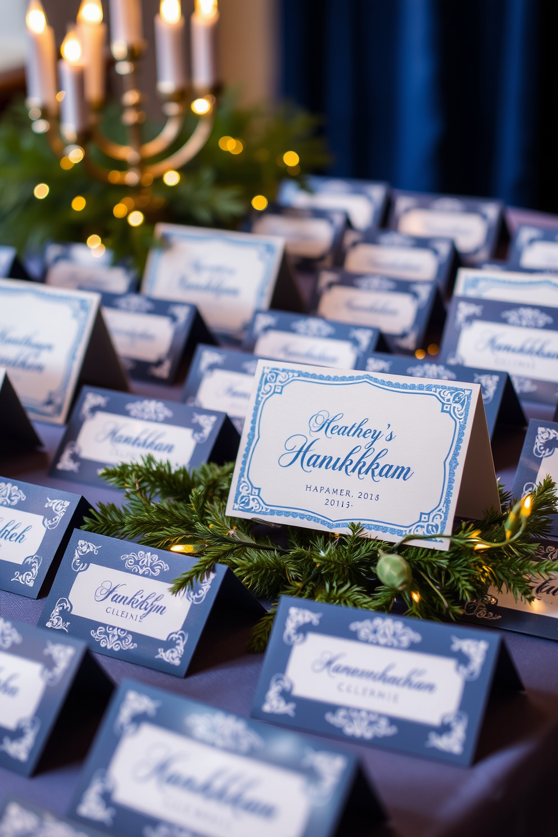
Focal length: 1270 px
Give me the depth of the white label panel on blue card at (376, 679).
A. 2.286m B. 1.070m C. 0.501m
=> C. 0.501m
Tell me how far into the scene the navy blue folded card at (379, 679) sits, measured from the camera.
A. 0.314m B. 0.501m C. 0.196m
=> B. 0.501m
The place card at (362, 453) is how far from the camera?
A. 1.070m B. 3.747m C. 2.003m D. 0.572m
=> D. 0.572m
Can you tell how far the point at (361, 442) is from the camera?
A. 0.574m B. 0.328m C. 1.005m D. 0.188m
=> A. 0.574m
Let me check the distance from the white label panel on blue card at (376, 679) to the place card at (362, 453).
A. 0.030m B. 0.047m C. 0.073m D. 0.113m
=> D. 0.113m
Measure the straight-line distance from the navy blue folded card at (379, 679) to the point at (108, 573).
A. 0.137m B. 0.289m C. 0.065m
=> A. 0.137m
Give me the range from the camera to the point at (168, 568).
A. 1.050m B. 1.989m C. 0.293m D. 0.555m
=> D. 0.555m
